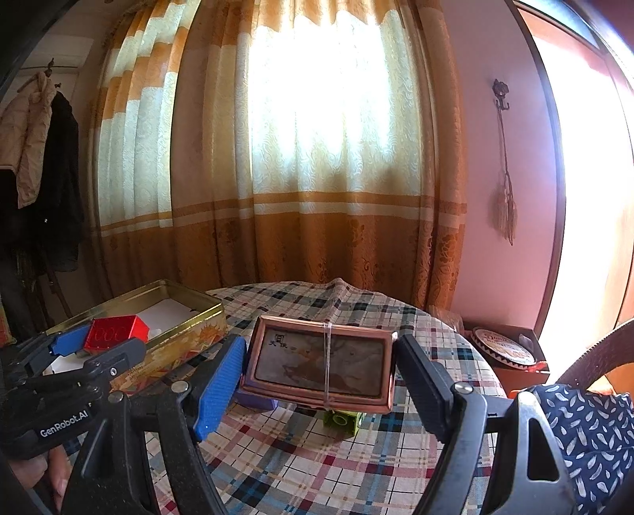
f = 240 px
Operator: which one is more distant the surface at column 220, row 77 or the surface at column 216, row 453
Robot: The surface at column 220, row 77.
Operator: Looking at this photo, would you say the surface at column 197, row 237 is nearer to the camera than the surface at column 350, row 71?
Robot: No.
Operator: Let me know the depth of the surface at column 309, row 172.
Robot: 65.5 centimetres.
Operator: Camera-to-surface at column 270, row 479 range?
Robot: 13.3 centimetres.
Operator: Give me the range from the camera to the surface at column 199, row 141.
Robot: 67.2 centimetres.
Operator: Based on this photo, what's the distance between the surface at column 270, row 479 and the surface at column 309, row 172?
Robot: 68.6 centimetres.
Operator: Next, the distance between the surface at column 350, row 71 and the surface at column 216, row 453.
Robot: 86.1 centimetres.
